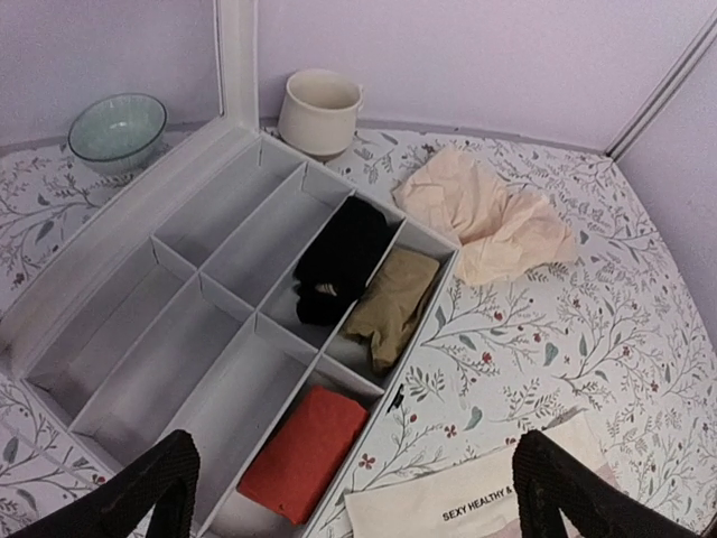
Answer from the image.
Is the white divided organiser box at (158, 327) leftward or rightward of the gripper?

Left.

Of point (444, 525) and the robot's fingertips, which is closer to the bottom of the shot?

Point (444, 525).

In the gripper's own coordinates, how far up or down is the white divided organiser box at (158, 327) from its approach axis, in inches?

Down by 2.9 inches.

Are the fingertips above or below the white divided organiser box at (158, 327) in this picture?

Below.

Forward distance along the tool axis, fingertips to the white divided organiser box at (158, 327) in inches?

6.2 inches.

